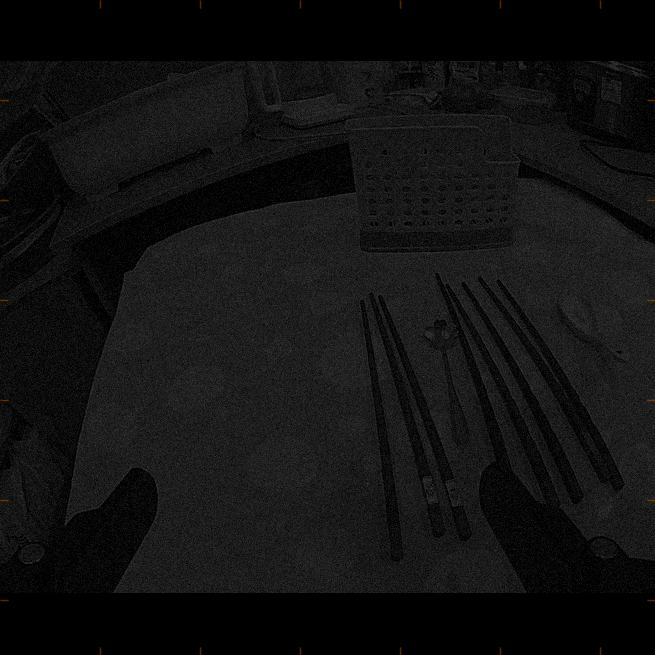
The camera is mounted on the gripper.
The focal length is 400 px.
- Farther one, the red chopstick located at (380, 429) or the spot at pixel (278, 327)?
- The spot at pixel (278, 327) is deeper.
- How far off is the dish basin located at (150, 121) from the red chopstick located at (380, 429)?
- Looks like 65.3 cm.
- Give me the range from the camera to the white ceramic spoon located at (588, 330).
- It's 30.4 cm away.
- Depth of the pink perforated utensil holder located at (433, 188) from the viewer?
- About 39.0 cm.
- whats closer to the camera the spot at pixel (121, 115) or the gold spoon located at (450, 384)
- The gold spoon located at (450, 384) is the nearer one.
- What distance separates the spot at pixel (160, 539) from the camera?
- Roughly 21.7 cm.
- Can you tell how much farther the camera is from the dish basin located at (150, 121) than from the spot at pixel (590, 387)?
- Roughly 33.0 cm.
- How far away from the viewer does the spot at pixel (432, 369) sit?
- Maybe 30.2 cm.
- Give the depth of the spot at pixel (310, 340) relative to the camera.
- The spot at pixel (310, 340) sits about 34.7 cm away.
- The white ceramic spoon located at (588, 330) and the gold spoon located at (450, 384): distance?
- Looks like 15.1 cm.
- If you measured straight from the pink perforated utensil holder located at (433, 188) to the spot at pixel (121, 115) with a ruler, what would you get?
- Straight line: 54.7 cm.
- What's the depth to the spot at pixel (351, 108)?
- Approximately 74.3 cm.
